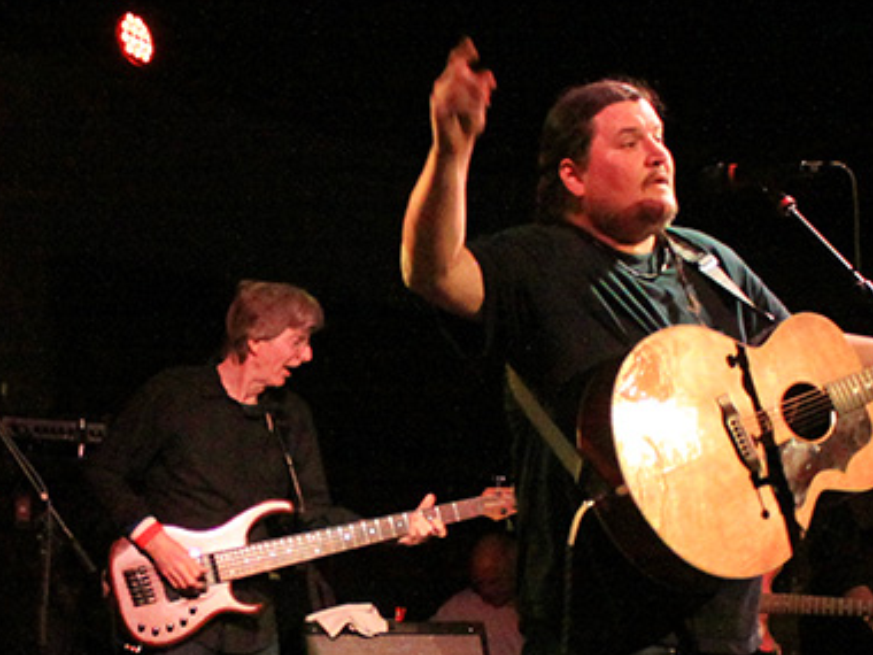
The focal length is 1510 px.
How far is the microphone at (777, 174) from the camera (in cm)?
310.2
